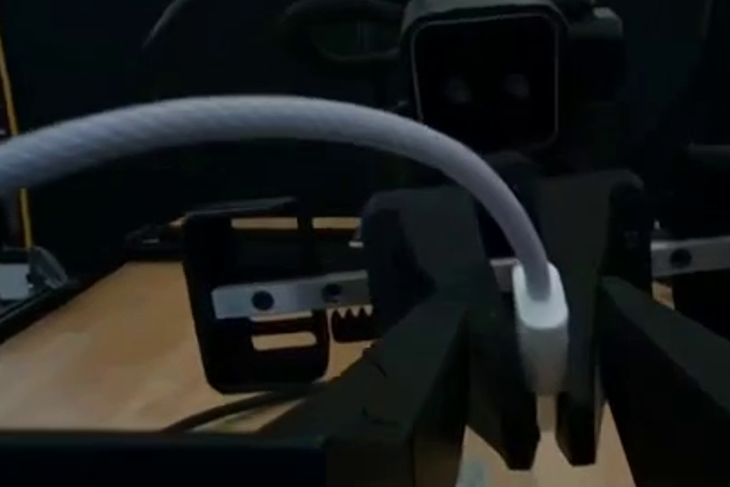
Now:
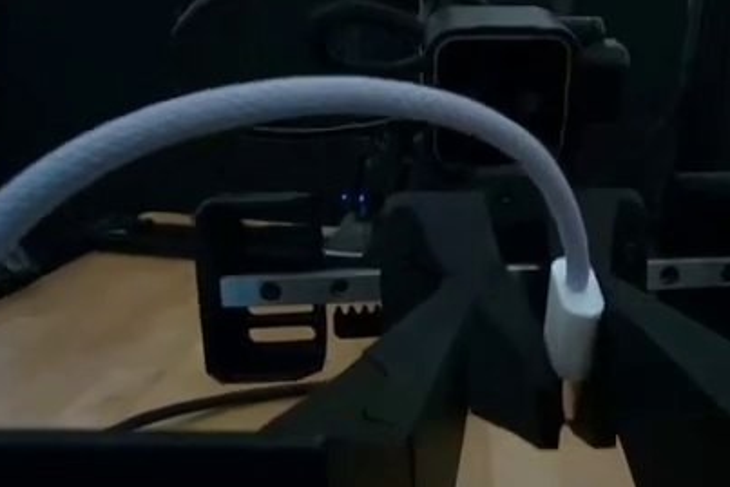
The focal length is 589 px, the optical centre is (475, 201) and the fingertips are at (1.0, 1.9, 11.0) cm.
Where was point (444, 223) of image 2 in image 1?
[425, 221]
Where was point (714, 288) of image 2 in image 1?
out of view
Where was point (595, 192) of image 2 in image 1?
[589, 179]
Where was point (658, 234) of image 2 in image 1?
[670, 213]
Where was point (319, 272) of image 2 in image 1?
[310, 278]
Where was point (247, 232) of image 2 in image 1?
[236, 242]
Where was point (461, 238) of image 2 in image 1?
[441, 236]
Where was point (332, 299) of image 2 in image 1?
[326, 304]
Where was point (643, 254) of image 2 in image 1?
[647, 240]
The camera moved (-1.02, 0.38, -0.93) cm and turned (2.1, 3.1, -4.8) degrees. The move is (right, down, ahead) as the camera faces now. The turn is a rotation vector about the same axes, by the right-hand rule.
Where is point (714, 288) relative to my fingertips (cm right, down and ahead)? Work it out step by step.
In image 1: out of view, so can't triangulate
Depth by eye: about 19.6 cm
Right of the camera = (x - centre x) * depth / focal length = (714 - 475) * 19.6 / 589 = 8.0 cm
Down from the camera = (y - centre y) * depth / focal length = (288 - 201) * 19.6 / 589 = 2.9 cm
From the fingertips = (right, down, depth) - fingertips = (8.0, 2.9, 19.6) - (1.0, 1.9, 11.0) = (7.0, 1.0, 8.6) cm
Between the fingers? no
